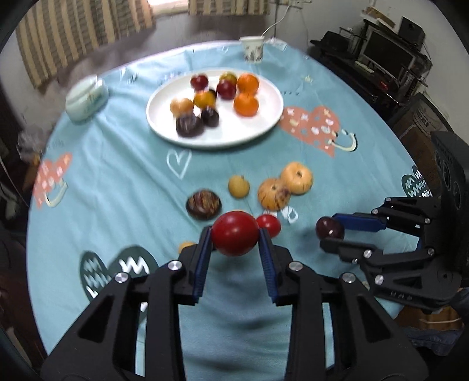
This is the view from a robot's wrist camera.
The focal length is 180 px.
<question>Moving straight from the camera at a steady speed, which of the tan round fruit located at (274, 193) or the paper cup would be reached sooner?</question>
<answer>the tan round fruit</answer>
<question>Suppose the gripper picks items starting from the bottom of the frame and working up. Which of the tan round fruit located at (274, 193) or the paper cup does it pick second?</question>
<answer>the paper cup</answer>
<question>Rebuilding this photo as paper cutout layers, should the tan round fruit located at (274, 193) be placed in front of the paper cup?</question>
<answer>yes</answer>
